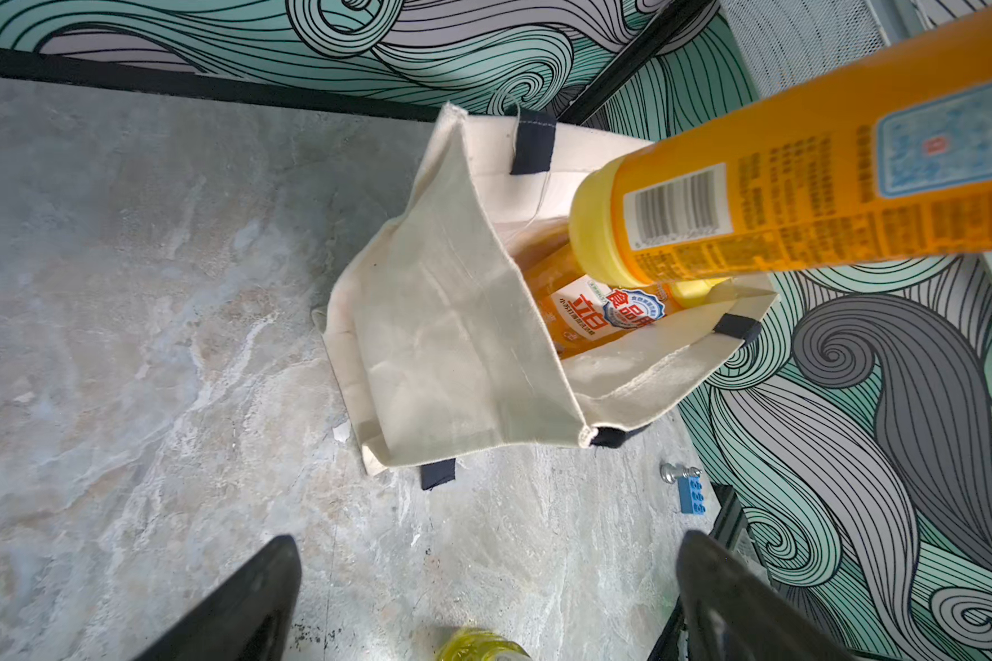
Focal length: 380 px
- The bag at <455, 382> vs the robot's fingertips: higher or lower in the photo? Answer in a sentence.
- The bag at <455, 382> is higher in the photo.
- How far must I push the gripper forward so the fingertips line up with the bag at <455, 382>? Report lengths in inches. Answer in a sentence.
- In the gripper's forward direction, the gap from the tips to the bag measures 4.9 inches.
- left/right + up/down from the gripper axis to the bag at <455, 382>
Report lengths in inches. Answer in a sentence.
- The in-plane displacement from the gripper axis to the bag at <455, 382> amounts to 0.7 inches to the left and 1.5 inches down.
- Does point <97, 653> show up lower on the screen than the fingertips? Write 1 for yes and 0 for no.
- 1.
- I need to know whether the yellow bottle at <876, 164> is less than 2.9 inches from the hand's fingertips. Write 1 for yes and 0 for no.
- 0
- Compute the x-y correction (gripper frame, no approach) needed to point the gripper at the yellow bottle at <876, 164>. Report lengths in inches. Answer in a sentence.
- In the gripper's own frame, pointing the fingers straight at the yellow bottle at <876, 164> calls for a shift of 4.1 inches to the right and 3.1 inches up.
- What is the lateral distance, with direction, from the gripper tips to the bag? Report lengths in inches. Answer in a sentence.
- Measured sideways from the fingers, the position of the bag is 0.7 inches to the left.
